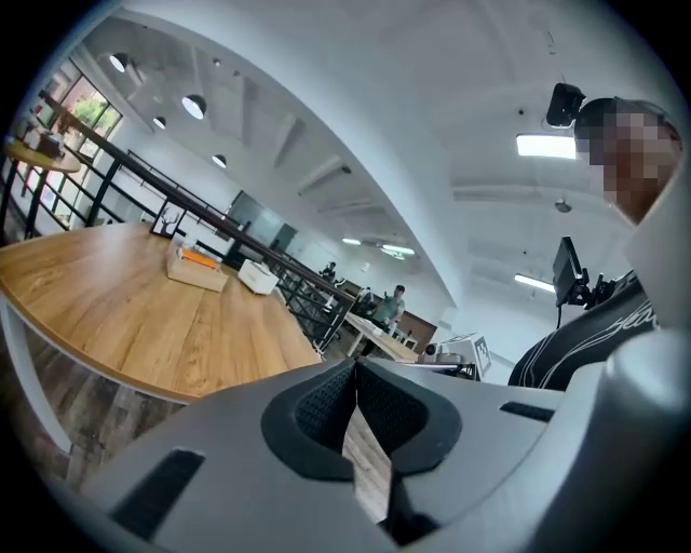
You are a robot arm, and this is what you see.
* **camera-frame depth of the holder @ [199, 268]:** 0.50 m
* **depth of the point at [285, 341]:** 0.62 m
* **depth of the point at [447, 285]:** 3.17 m
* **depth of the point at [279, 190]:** 5.43 m
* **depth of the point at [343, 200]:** 5.43 m
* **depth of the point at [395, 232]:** 5.21 m
